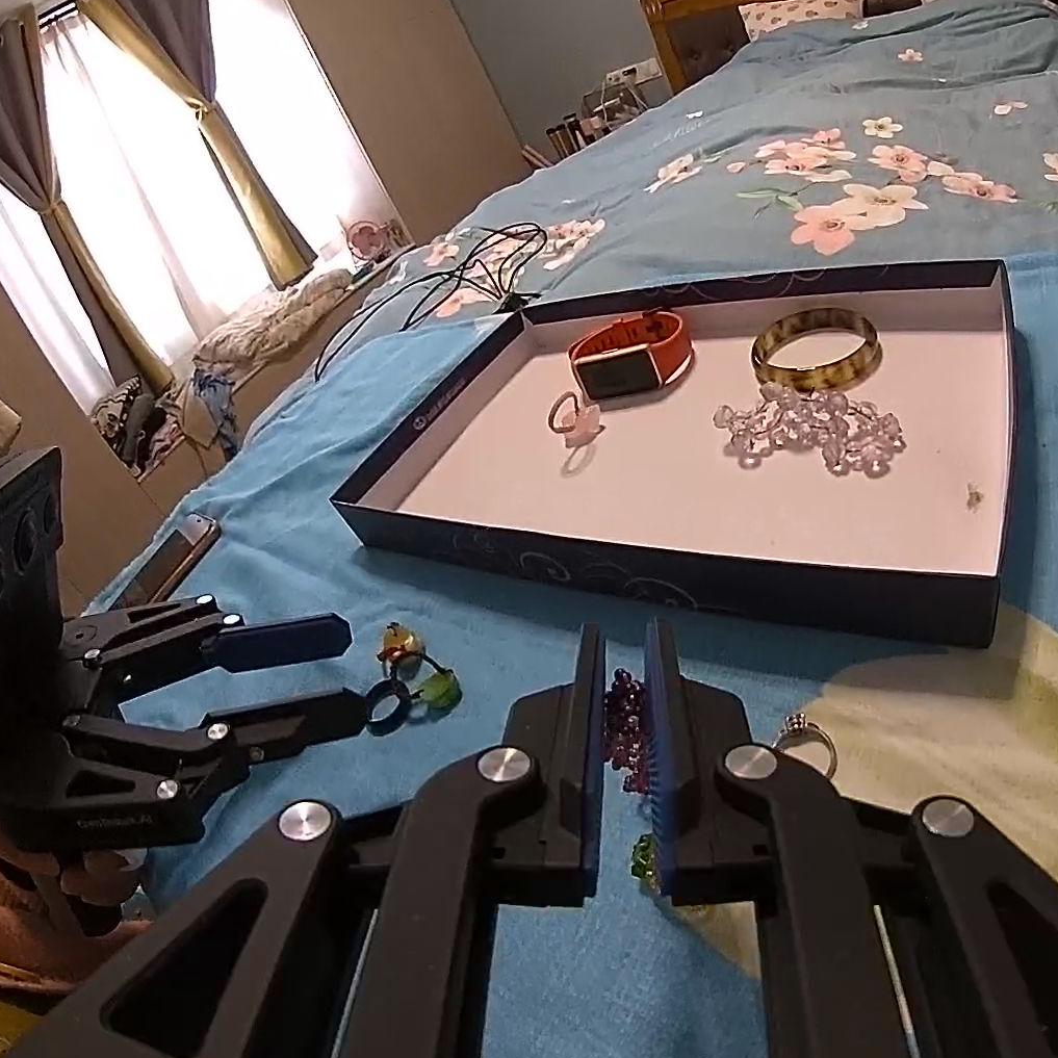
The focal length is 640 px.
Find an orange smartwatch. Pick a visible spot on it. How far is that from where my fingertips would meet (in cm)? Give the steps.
Where the fingertips would meet: pixel (624, 662), depth: about 12.9 cm
Orange smartwatch: pixel (642, 354), depth: about 31.1 cm
Ahead = object depth - fingertip depth = 31.1 - 12.9 = 18.2 cm
Right of the fingertips: about 1.0 cm
Down from the fingertips: about -10.1 cm
Total distance = sqrt(ahead^2 + right^2 + down^2) = sqrt(18.2^2 + 1.0^2 + (-10.1)^2) = 20.8 cm
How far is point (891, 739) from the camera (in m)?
0.149
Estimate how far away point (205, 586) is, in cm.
36.6
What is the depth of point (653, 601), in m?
0.217
